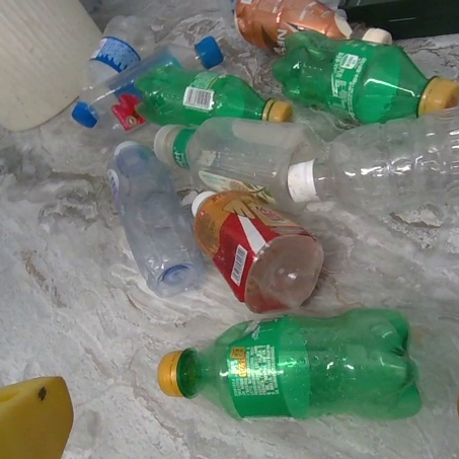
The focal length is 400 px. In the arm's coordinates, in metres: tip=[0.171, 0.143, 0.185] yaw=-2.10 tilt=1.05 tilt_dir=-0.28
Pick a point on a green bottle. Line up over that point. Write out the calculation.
Green bottle: at (310, 367)
Spot straight below the gripper: (384, 446)
Offset right in the picture ≈ -0.023 m
Offset up in the picture ≈ 0.035 m
Picture right, in the arm's axes = (cos(yaw), sin(yaw)) = (cos(-2.10), sin(-2.10)) = (-0.505, -0.863)
Picture up, in the arm's axes = (-sin(yaw), cos(yaw)) = (0.863, -0.505)
Move = offset right × picture right + offset up × picture up = -0.023 × (-0.505, -0.863) + 0.035 × (0.863, -0.505) = (0.042, 0.002) m
New position = tip + move = (0.171, 0.143) + (0.042, 0.002) = (0.213, 0.145) m
Distance to move = √(0.042² + 0.002²) = 0.042 m
Lined up before moving (within 0.02 m)? 0.042 ≥ 0.02, so no
